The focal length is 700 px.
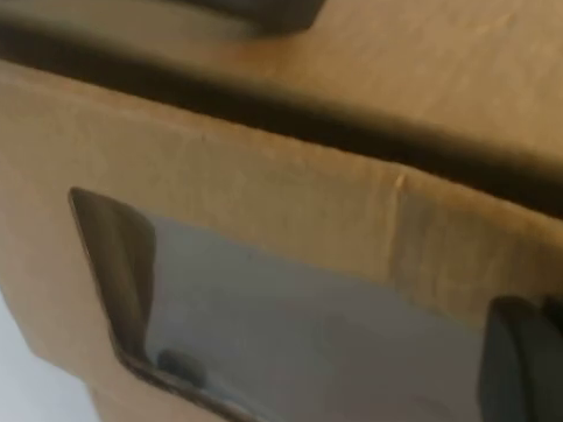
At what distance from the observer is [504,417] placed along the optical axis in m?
0.101

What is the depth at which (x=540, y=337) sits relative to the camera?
0.093 metres

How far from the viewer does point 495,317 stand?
0.362ft

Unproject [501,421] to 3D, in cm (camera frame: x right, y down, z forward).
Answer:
(3.1, 3.0, 10.2)

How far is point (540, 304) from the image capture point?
11.6 cm

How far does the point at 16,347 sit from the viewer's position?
1.501 ft

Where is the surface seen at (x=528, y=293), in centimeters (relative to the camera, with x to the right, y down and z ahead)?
(4.2, 1.4, 12.2)

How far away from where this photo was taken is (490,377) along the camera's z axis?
0.112 m

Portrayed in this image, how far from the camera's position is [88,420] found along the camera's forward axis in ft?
1.362

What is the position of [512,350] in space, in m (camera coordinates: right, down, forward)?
(0.031, 0.019, 0.096)

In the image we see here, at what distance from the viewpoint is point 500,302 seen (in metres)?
0.112

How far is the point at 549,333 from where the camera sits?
0.308 feet
